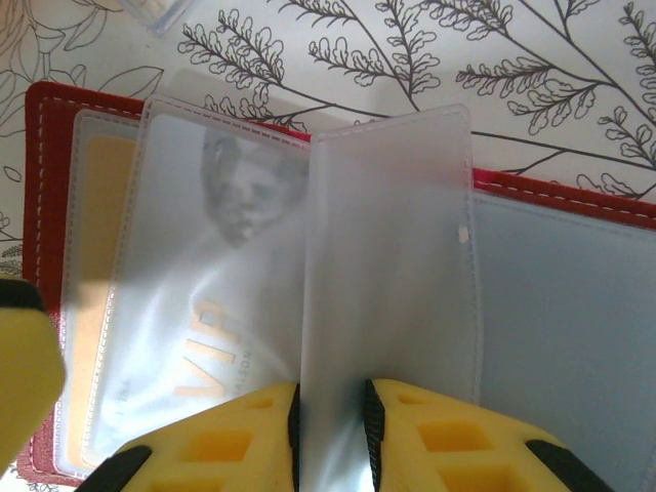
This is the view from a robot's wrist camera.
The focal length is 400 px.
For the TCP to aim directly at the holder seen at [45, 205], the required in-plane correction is 0.07 m left and 0.04 m up.
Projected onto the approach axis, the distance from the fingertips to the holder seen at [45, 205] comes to 0.02 m.
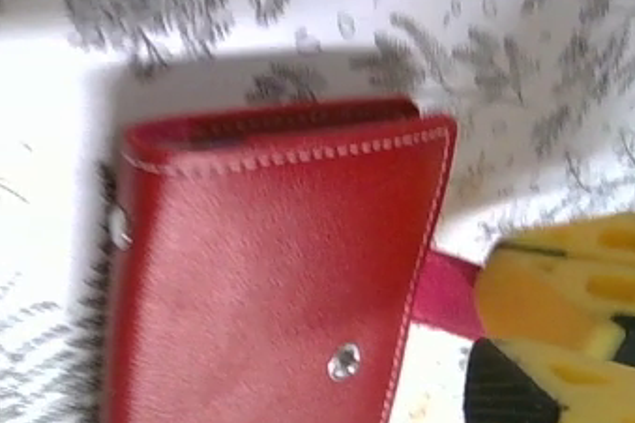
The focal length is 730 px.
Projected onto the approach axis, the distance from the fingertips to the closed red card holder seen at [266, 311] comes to 0.04 m.
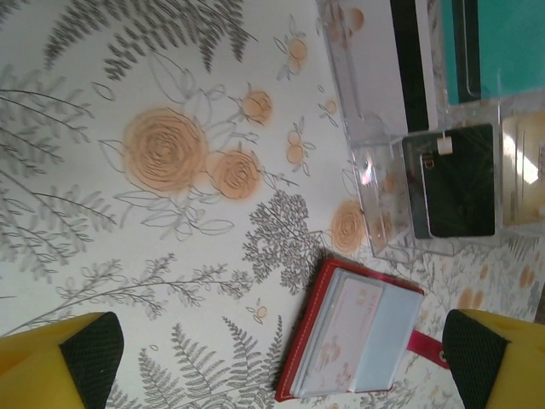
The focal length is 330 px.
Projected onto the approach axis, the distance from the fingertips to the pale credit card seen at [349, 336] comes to 0.11 m.
